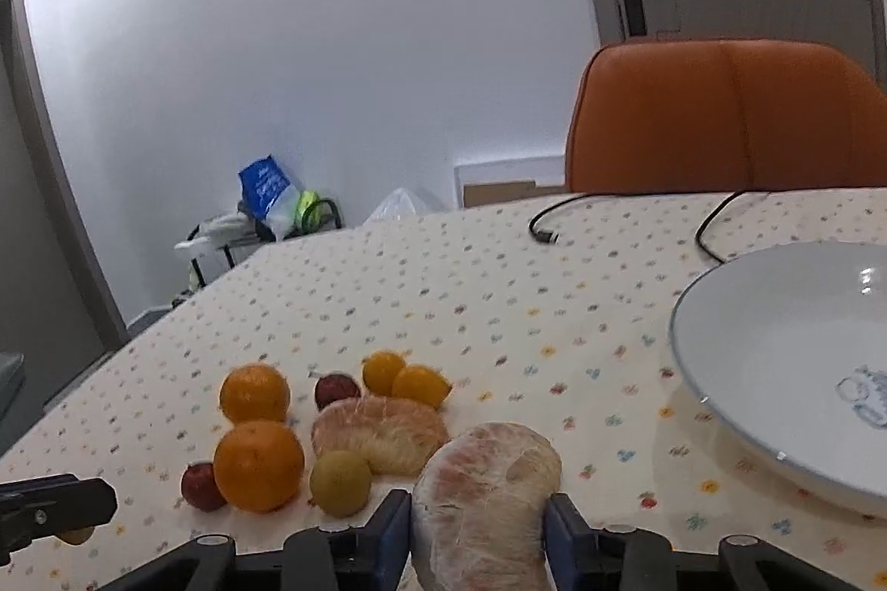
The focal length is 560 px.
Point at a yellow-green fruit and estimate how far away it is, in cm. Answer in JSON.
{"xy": [342, 477], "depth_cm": 22.0}
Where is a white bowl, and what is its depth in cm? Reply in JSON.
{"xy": [881, 376], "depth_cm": 22.1}
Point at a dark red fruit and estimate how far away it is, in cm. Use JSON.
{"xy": [200, 491], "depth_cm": 23.4}
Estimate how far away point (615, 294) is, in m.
0.347
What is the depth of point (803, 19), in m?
1.167
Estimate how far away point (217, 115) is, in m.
1.841
